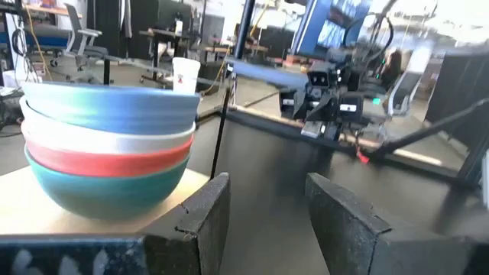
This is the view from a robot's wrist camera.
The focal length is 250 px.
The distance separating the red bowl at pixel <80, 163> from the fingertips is 16 cm.
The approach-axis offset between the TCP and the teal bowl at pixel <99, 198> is 8 cm.
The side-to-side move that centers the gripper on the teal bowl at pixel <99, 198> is 13 cm left.
